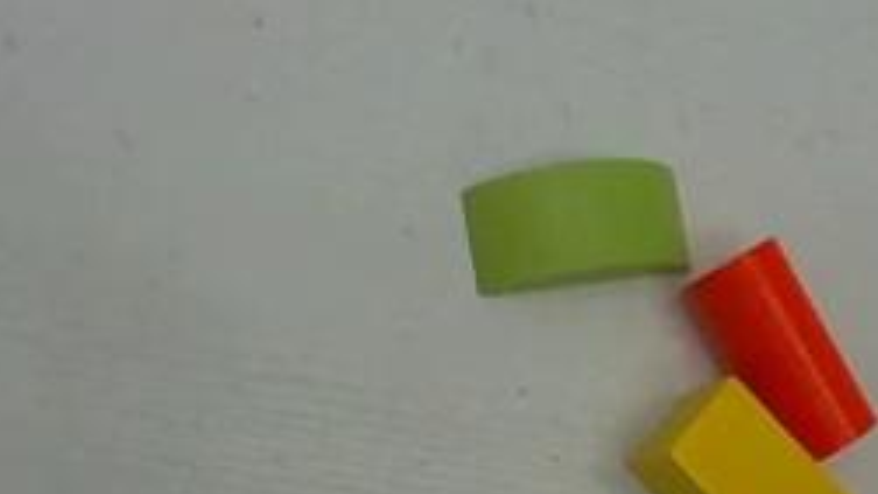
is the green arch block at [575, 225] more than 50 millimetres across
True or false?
false
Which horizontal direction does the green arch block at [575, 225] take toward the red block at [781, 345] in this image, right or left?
right
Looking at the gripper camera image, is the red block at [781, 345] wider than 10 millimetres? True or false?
true
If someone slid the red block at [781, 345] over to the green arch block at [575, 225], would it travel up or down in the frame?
up
